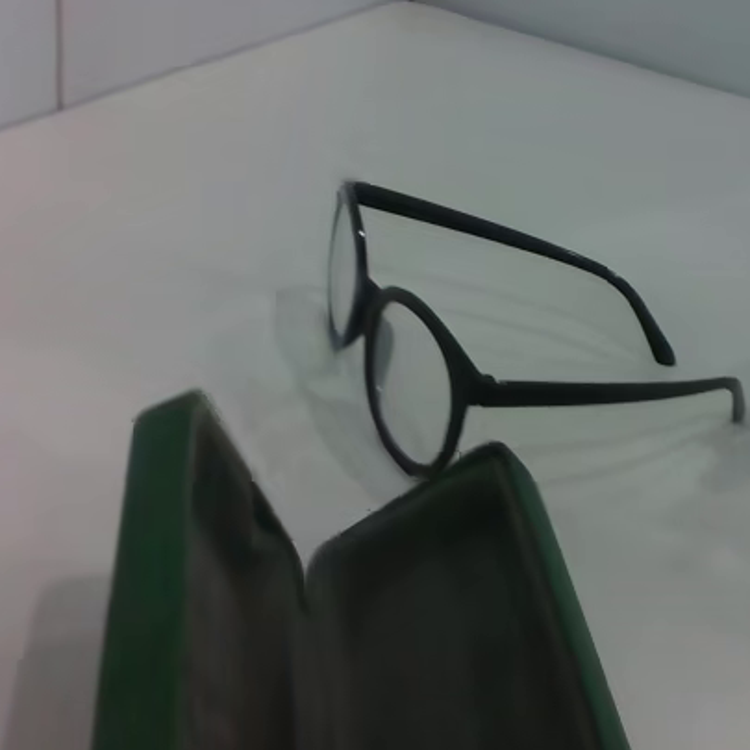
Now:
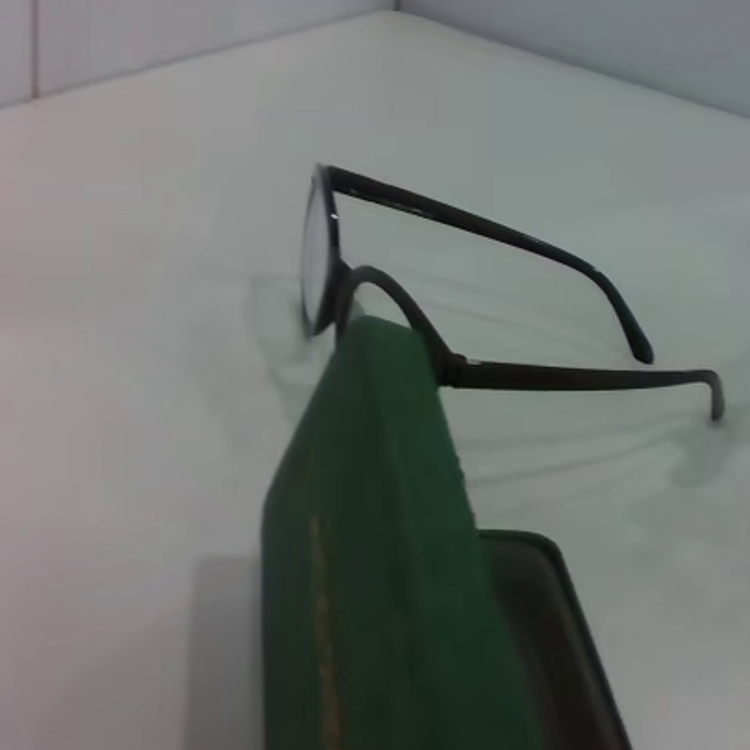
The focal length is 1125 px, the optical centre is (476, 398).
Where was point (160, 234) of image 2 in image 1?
[185, 248]
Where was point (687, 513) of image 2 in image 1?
[715, 519]
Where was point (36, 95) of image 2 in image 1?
[60, 106]
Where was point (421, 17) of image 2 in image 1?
[434, 9]
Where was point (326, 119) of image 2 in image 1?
[344, 121]
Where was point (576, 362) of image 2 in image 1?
[600, 365]
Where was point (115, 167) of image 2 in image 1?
[138, 180]
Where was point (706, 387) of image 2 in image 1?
[728, 394]
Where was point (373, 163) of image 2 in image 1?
[392, 166]
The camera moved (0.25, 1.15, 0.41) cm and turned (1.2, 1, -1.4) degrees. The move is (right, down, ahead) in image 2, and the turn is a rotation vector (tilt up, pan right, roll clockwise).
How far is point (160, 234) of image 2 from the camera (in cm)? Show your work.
Same point in image 1: (185, 248)
Lens distortion: small
With the camera's turn undone = (185, 248) rotated by (-1.2, -1, 1.4) degrees = (168, 264)
Shift in y = 264 − 234 = 30 px
Pixels from centre = 264 − 398 = -134 px
Depth = (focal length × move down − pixels from centre × move ahead) ÷ shift = (1125 × 1.15 − (-134) × 0.41) ÷ 30 = (1293.75 − (-54.94)) ÷ 30 = 1348.69 ÷ 30 = 45.0 cm
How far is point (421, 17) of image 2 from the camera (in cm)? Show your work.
Same point in image 1: (434, 9)
Lens distortion: small
With the camera's turn undone = (434, 9) rotated by (-1.2, -1, 1.4) degrees = (424, 34)
Shift in y = 34 − 17 = 17 px
Pixels from centre = 34 − 398 = -364 px
Depth = (focal length × move down − pixels from centre × move ahead) ÷ shift = (1125 × 1.15 − (-364) × 0.41) ÷ 17 = (1293.75 − (-149.24)) ÷ 17 = 1442.99 ÷ 17 = 84.9 cm
